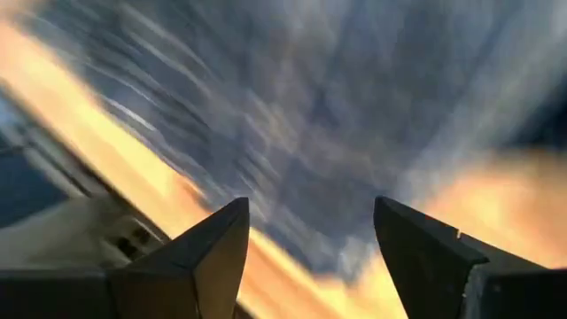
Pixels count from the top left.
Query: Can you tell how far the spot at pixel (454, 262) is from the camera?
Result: The spot at pixel (454, 262) sits about 62mm away.
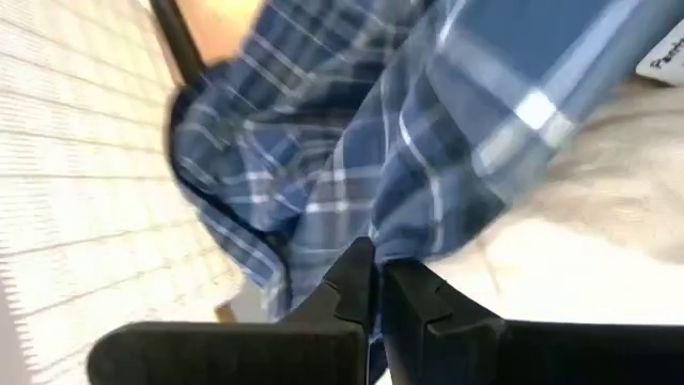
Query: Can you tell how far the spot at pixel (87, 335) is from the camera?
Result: The spot at pixel (87, 335) sits about 184mm away.
